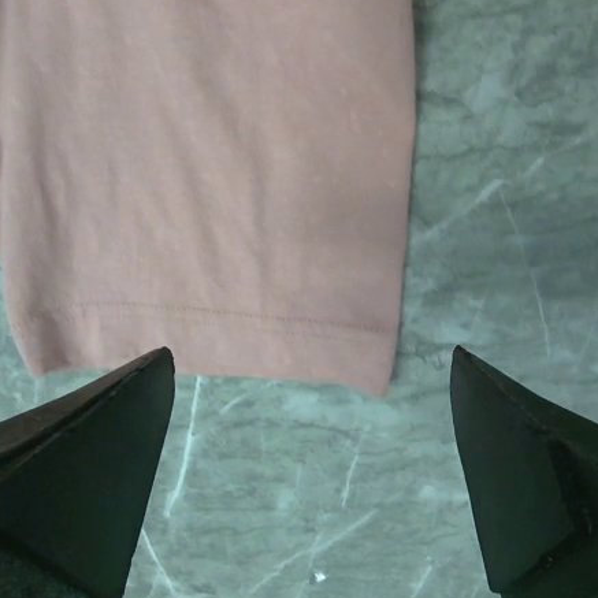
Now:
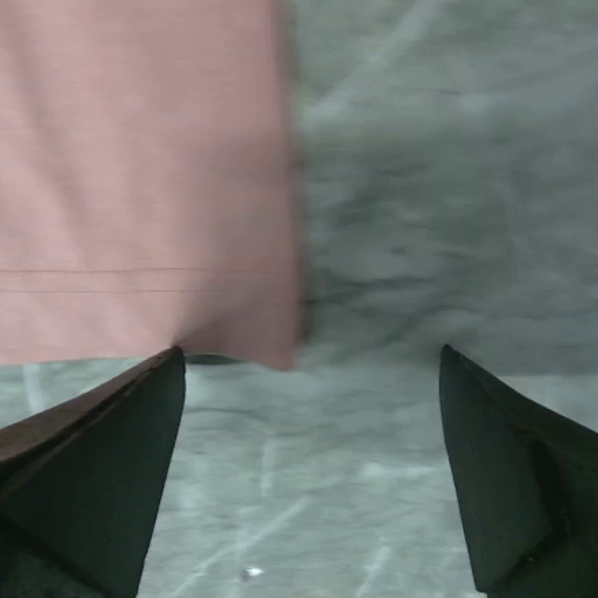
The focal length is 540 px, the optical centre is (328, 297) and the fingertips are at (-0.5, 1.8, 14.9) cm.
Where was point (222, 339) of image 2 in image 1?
[336, 373]
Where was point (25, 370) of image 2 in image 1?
[197, 381]
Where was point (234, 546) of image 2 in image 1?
[310, 549]
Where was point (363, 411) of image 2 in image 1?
[427, 441]
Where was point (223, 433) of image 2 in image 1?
[323, 447]
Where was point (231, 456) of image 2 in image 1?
[324, 467]
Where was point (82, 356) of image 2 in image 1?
[238, 374]
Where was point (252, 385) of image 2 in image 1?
[350, 410]
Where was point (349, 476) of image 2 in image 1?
[409, 495]
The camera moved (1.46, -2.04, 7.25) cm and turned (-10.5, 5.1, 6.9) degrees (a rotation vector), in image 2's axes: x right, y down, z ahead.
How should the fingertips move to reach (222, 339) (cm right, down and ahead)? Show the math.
In image 1: (336, 373)
Lens distortion: small
With the camera's turn undone = (336, 373) rotated by (10.5, -5.1, -6.9) degrees = (291, 275)
Shift in x = 291 - 222 = 69 px
Pixels from centre = 291 - 328 = -37 px
Depth = (focal length * move right - pixels from centre * move ahead) / shift = (540 * 1.46 - (-37) * 7.25) / 69 = (788.4 - (-268.25)) / 69 = 1056.65 / 69 = 15.3 cm
Right of the camera = (x - centre x) * depth / focal length = (222 - 328) * 15.3 / 540 = -3.0 cm
Down from the camera = (y - centre y) * depth / focal length = (339 - 297) * 15.3 / 540 = 1.2 cm
From the fingertips = (right, down, depth) - fingertips = (-3.0, 1.2, 15.3) - (-0.5, 1.8, 14.9) = (-2.5, -0.6, 0.4) cm
If I closed now, would that point be between the fingertips? maybe
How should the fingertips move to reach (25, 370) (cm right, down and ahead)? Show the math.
In image 1: (197, 381)
Lens distortion: small
With the camera's turn undone = (197, 381) rotated by (10.5, -5.1, -6.9) degrees = (152, 301)
Shift in x = 152 - 25 = 127 px
Pixels from centre = 152 - 328 = -176 px
Depth = (focal length * move right - pixels from centre * move ahead) / shift = (540 * 1.46 - (-176) * 7.25) / 127 = (788.4 - (-1276)) / 127 = 2064.4 / 127 = 16.3 cm
Right of the camera: about -9.3 cm
Down from the camera: about 2.2 cm
From the fingertips = (right, down, depth) - fingertips = (-9.3, 2.2, 16.3) - (-0.5, 1.8, 14.9) = (-8.8, 0.4, 1.4) cm
If I closed now, would that point be between the fingertips? no
